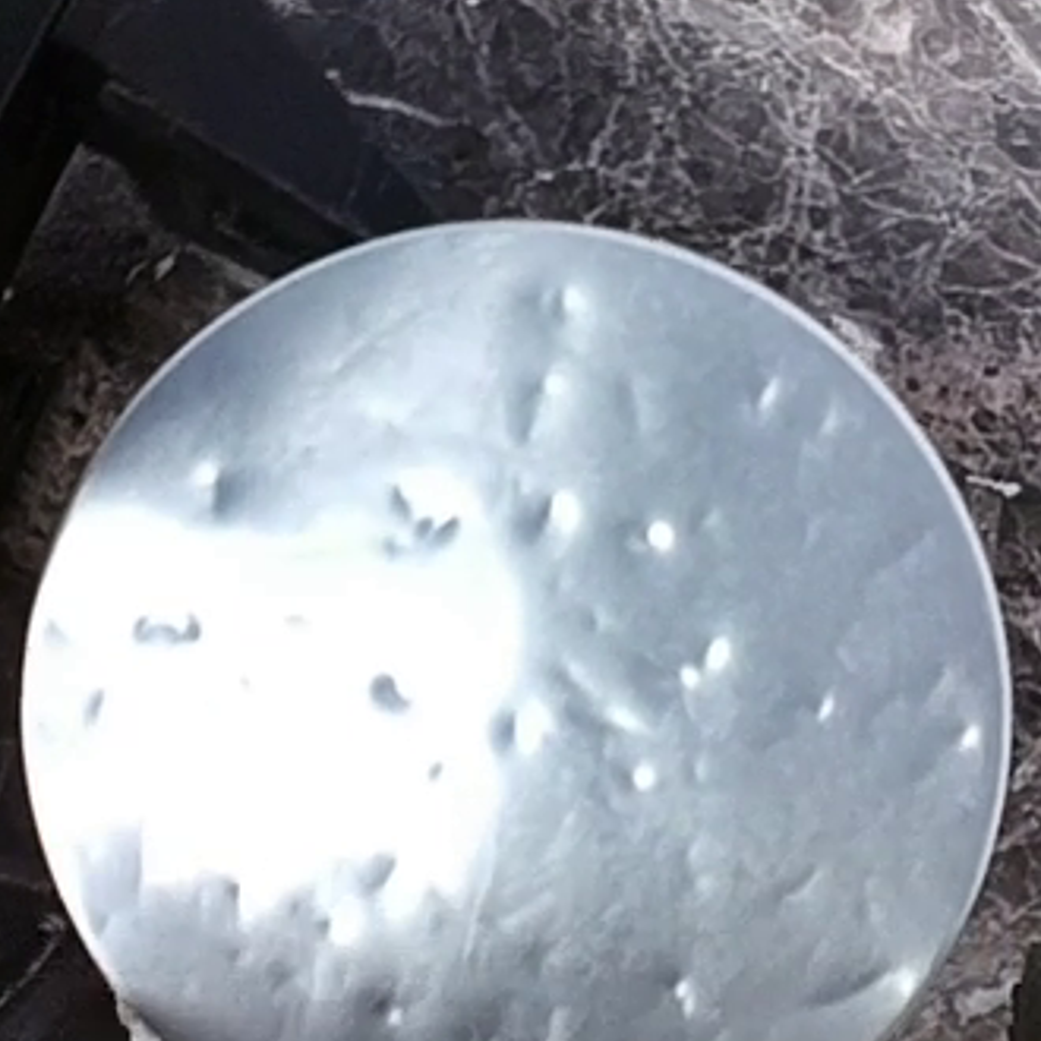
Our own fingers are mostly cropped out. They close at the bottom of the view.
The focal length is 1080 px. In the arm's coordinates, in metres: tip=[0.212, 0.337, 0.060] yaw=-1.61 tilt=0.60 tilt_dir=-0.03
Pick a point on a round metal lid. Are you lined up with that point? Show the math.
Round metal lid: at (518, 651)
Spot straight below the gripper: (567, 996)
Error right in the picture ≈ -0.003 m
Error up in the picture ≈ 0.034 m
Picture right, in the arm's axes = (cos(yaw), sin(yaw)) = (cos(-1.61), sin(-1.61)) = (-0.039, -0.999)
Picture up, in the arm's axes = (-sin(yaw), cos(yaw)) = (0.999, -0.039)
Move = error right · picture right + error up · picture up = -0.003 · (-0.039, -0.999) + 0.034 · (0.999, -0.039) = (0.034, 0.002) m
New position = tip + move = (0.212, 0.337) + (0.034, 0.002) = (0.246, 0.339) m
Length of the move = √(0.034² + 0.002²) = 0.034 m
Lined up (within 0.02 m)? 0.034 ≥ 0.02, so no
